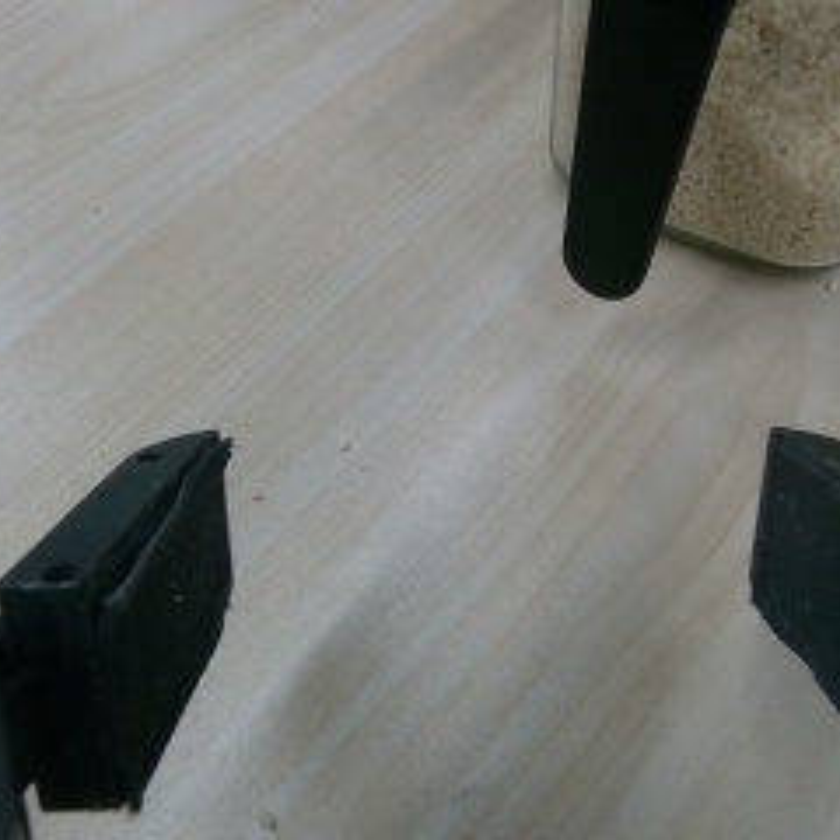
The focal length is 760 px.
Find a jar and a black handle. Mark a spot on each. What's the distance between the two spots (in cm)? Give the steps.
Jar: pixel (834, 82), depth ≈ 13.1 cm
Black handle: pixel (652, 36), depth ≈ 10.1 cm
Difference across the image ≈ 4.2 cm
Depth difference = 13.1 − 10.1 = 3.0 cm
Total distance = √(difference across the image² + depth difference²) = √(4.2² + 3.0²) = 5.2 cm
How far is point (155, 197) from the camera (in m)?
0.19
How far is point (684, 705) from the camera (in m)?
0.12
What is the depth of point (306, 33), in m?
0.22
